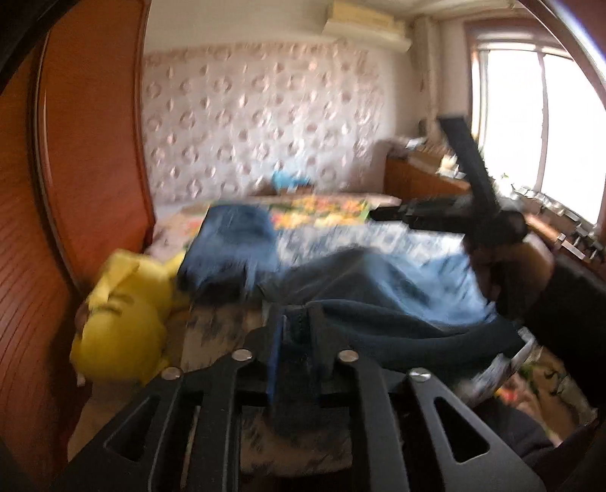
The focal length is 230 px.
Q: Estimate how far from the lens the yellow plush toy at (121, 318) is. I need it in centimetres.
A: Approx. 35.6 centimetres.
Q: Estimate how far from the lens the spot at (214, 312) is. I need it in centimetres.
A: Approx. 31.3 centimetres.
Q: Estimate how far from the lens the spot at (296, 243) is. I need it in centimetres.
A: Approx. 48.5 centimetres.
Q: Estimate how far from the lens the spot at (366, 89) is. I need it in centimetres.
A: Approx. 173.1 centimetres.
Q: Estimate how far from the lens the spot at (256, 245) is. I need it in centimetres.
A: Approx. 40.2 centimetres.
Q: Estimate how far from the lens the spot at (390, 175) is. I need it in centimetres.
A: Approx. 211.6 centimetres.
